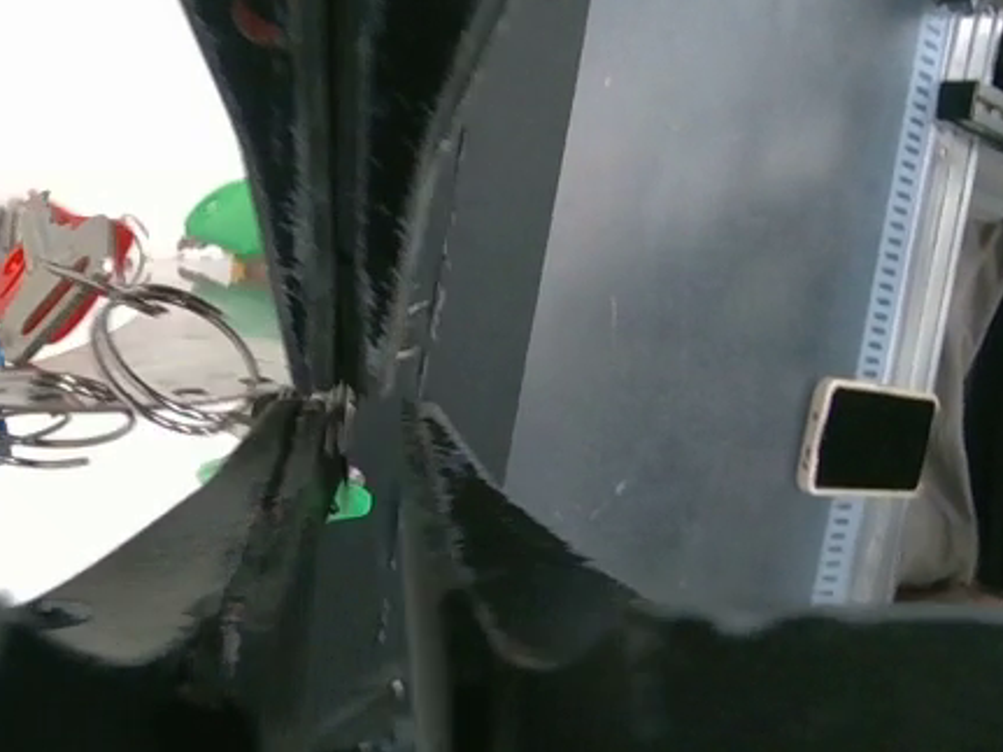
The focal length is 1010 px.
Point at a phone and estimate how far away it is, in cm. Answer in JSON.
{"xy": [869, 429], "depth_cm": 71.2}
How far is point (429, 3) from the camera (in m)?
0.088
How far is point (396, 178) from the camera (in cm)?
10.2
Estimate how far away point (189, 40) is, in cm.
38.3
